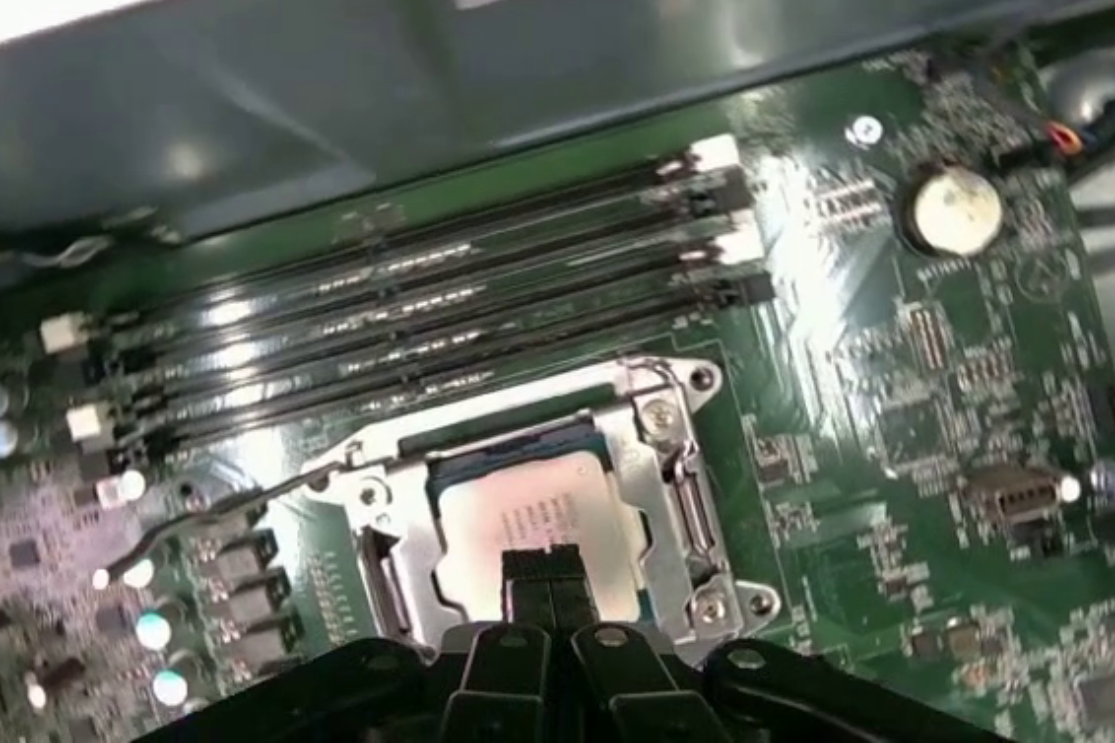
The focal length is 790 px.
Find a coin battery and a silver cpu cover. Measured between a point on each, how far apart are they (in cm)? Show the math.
Coin battery: pixel (952, 205), depth ~ 17.8 cm
Silver cpu cover: pixel (662, 460), depth ~ 18.2 cm
Difference in the image plane ~ 8.8 cm
Depth difference = 18.2 - 17.8 = 0.4 cm
Straight-line distance = sqrt(difference in the image plane**2 + depth difference**2) = sqrt(8.8**2 + 0.4**2) = 8.8 cm
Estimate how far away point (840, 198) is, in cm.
18.4
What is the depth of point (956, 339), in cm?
18.5
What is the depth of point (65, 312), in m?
0.187
